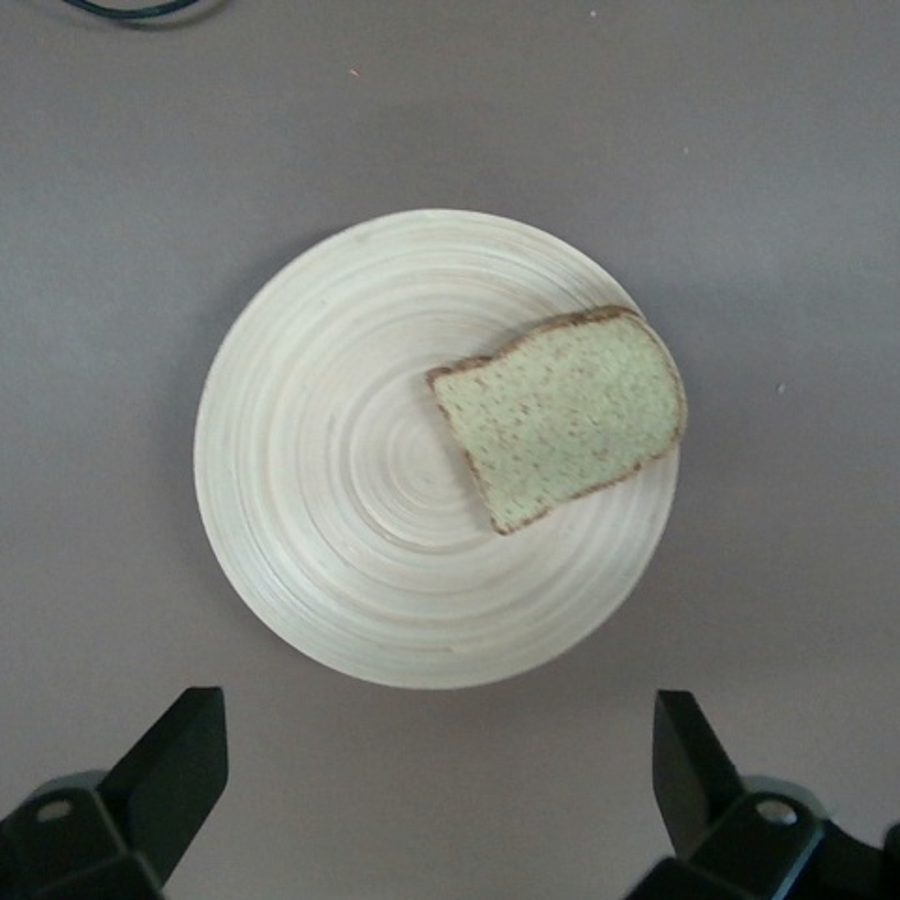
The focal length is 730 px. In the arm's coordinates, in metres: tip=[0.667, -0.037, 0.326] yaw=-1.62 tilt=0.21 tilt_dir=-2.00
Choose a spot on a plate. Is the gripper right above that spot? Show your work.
Plate: at (340, 501)
Going straight down, the gripper lands at: (376, 477)
Offset right in the picture ≈ -0.024 m
Offset up in the picture ≈ -0.013 m
Picture right, in the arm's axes = (cos(yaw), sin(yaw)) = (cos(-1.62), sin(-1.62)) = (-0.049, -0.999)
Picture up, in the arm's axes = (-sin(yaw), cos(yaw)) = (0.999, -0.049)
Move = offset right × picture right + offset up × picture up = -0.024 × (-0.049, -0.999) + (-0.013) × (0.999, -0.049) = (-0.012, 0.025) m
Goal = tip + move = (0.667, -0.037) + (-0.012, 0.025) = (0.655, -0.012) m
Length of the move = √((-0.012)² + 0.025²) = 0.028 m
Lined up (within 0.02 m)? 0.028 ≥ 0.02, so no
